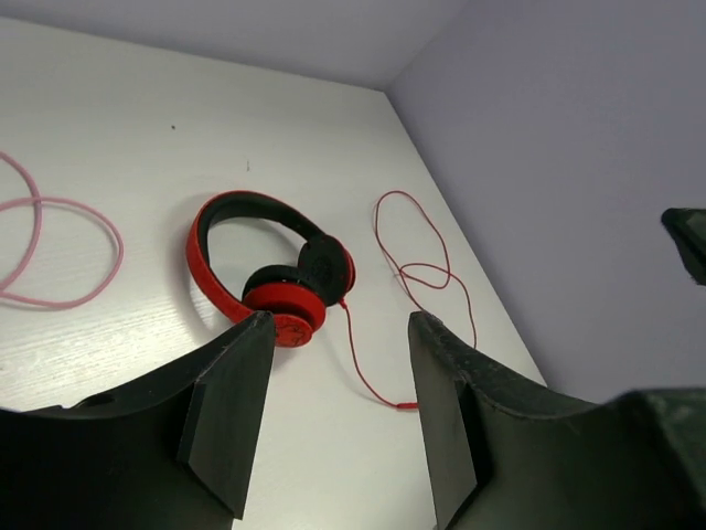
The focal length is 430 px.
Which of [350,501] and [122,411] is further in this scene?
[350,501]

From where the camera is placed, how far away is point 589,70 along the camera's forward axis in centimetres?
70.7

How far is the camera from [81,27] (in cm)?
49.9

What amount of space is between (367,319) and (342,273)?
11.4 cm

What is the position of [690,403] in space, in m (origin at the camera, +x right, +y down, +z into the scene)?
(0.026, 0.010, 0.034)

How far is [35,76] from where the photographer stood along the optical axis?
43.5cm

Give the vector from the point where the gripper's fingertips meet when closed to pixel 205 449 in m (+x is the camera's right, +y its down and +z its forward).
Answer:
(-0.024, 0.019, -0.064)

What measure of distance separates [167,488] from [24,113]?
485mm

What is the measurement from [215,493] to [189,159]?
1.616ft

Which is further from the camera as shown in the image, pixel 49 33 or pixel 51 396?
pixel 49 33

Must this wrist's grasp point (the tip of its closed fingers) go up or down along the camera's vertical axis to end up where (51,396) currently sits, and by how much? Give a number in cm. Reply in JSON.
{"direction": "down", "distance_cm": 8.0}

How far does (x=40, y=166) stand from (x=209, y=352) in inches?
16.23

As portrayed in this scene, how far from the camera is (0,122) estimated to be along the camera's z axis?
1.292 feet

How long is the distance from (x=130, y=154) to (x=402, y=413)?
444mm

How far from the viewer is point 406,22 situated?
78.0 cm

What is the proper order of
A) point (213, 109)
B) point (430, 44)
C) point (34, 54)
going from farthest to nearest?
point (430, 44), point (213, 109), point (34, 54)

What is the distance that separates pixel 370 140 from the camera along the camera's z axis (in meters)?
0.807

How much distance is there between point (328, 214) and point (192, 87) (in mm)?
248

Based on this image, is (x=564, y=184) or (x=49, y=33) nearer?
(x=49, y=33)

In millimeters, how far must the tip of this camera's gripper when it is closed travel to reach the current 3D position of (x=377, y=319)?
458

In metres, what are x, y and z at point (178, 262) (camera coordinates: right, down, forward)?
(-0.185, -0.009, 0.446)

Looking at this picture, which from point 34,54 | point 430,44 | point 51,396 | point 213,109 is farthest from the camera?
point 430,44

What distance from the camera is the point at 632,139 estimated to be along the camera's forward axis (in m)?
0.687

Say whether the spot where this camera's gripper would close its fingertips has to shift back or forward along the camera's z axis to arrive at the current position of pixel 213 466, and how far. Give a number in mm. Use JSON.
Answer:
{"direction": "back", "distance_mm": 60}

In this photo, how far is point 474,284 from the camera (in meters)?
0.821

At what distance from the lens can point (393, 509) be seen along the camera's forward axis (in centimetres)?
48.2

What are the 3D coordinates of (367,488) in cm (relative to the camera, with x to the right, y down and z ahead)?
(1.3, 23.9, 47.3)
